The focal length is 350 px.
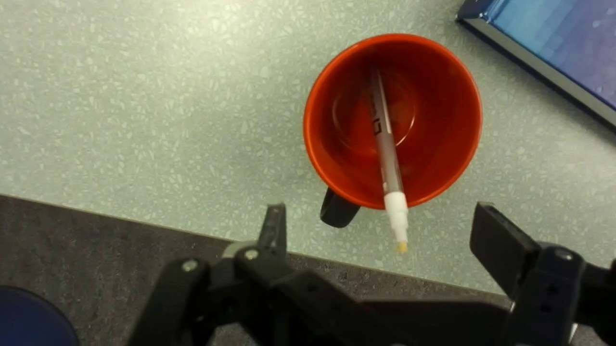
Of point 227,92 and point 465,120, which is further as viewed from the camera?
point 227,92

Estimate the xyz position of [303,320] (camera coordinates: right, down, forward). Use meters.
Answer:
(-0.001, 0.036, 0.086)

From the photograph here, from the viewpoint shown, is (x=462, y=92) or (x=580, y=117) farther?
(x=580, y=117)

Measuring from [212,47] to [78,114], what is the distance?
11.8 centimetres

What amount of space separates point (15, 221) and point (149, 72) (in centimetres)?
120.9

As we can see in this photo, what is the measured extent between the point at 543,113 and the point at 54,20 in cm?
35.6

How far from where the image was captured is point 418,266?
0.955ft

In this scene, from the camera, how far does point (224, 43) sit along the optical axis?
0.822ft

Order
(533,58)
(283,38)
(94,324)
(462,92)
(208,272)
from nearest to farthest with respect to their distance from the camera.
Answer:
(208,272), (462,92), (533,58), (283,38), (94,324)

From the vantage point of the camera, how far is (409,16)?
24.0 cm

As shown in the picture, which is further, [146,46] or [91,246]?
[91,246]

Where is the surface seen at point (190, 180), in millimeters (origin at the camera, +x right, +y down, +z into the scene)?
(-94, 5, 280)

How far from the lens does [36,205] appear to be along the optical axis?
1.10m

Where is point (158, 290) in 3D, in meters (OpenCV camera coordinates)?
(-0.042, 0.033, 0.098)

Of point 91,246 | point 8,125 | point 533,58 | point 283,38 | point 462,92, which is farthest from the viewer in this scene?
point 91,246

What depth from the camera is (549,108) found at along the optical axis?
252 mm

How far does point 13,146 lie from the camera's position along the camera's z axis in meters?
0.28

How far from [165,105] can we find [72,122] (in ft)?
0.25

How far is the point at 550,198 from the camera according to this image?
0.885ft

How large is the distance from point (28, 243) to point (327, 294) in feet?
4.61

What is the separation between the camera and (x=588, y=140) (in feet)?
0.84

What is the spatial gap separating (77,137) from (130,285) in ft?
3.46

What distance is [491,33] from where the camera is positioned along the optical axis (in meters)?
0.22
